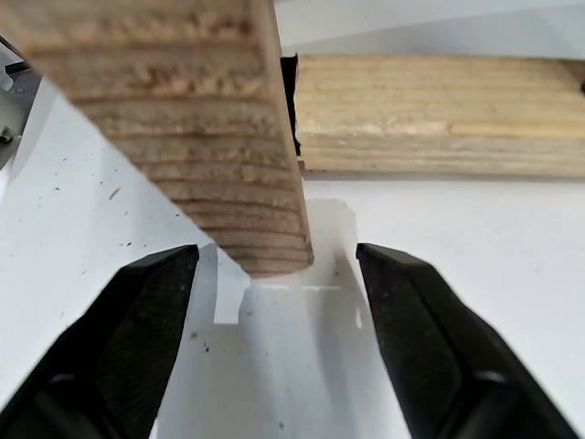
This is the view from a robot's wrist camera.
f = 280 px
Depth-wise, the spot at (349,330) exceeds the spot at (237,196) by 1.3 inches.
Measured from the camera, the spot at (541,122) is 3.5 inches away.
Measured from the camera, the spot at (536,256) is 4.1 inches away.
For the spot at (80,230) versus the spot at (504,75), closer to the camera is the spot at (504,75).
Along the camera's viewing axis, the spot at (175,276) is 3.2 inches out.
